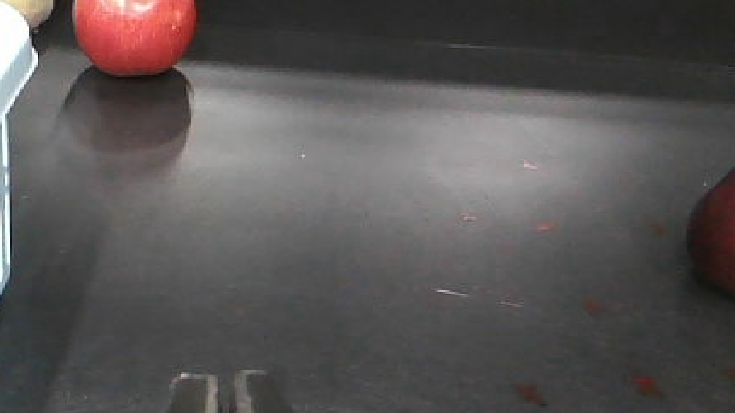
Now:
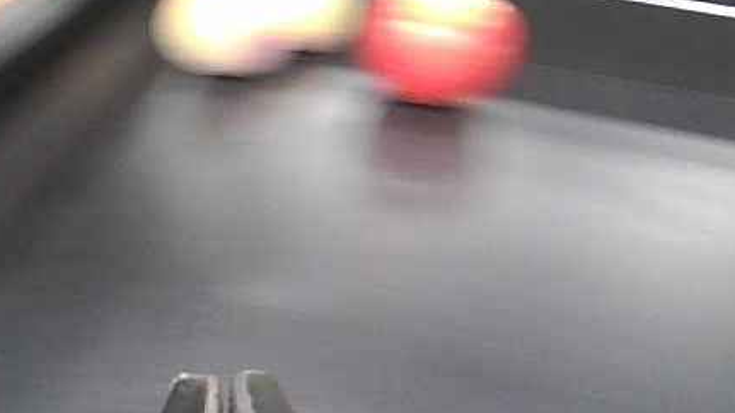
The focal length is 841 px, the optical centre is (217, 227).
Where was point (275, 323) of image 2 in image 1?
out of view
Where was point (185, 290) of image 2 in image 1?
out of view
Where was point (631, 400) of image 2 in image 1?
[290, 327]
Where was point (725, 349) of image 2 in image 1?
[376, 267]
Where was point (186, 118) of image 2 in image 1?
out of view
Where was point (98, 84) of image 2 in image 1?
out of view
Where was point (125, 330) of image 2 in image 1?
out of view
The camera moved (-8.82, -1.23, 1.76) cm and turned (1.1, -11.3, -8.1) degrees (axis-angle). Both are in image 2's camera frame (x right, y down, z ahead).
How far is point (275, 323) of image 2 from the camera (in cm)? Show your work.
In image 1: out of view, so can't triangulate
Estimated depth ≈ 46.2 cm
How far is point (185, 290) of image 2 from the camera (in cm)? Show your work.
In image 1: out of view, so can't triangulate
Estimated depth ≈ 48.1 cm
